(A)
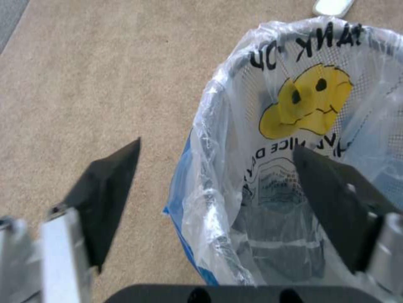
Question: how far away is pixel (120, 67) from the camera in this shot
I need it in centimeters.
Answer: ~56.8 cm

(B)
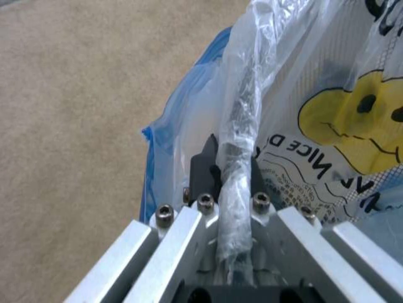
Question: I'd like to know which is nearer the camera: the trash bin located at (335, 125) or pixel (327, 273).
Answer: pixel (327, 273)

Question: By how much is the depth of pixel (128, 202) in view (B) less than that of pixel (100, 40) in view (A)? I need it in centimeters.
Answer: 15.2 cm

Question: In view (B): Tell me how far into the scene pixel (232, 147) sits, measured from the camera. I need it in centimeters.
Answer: ~11.3 cm

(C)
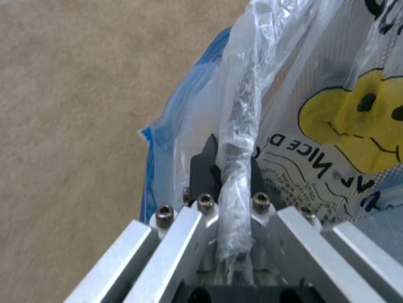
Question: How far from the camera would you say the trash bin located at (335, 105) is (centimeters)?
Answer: ~18.4 cm

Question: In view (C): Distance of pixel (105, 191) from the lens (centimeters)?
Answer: ~45.7 cm

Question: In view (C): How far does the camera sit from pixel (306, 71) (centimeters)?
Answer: ~16.7 cm

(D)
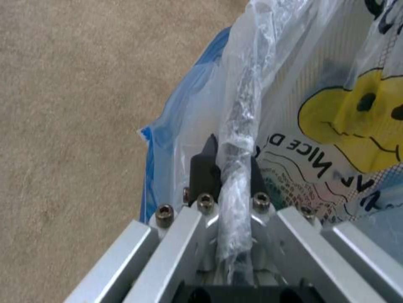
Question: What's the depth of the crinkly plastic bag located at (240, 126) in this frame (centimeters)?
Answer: ~11.3 cm

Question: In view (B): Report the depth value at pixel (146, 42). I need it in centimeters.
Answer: ~64.9 cm

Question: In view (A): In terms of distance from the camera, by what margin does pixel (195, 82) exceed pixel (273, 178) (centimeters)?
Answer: ~16.6 cm

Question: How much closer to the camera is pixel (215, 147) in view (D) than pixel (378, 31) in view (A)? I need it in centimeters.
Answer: 6.8 cm

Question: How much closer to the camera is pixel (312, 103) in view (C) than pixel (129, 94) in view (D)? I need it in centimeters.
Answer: 24.0 cm

